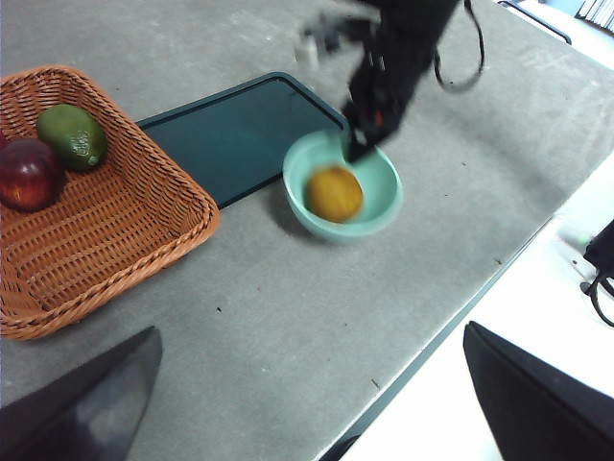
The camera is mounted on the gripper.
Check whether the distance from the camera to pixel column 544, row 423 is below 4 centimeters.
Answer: No
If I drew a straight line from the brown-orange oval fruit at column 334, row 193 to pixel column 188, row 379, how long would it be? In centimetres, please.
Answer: 22.6 centimeters
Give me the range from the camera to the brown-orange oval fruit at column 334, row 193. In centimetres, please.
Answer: 45.7 centimeters
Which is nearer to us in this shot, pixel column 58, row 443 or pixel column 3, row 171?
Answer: Pixel column 58, row 443
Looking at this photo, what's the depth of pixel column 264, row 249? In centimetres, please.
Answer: 46.0 centimeters
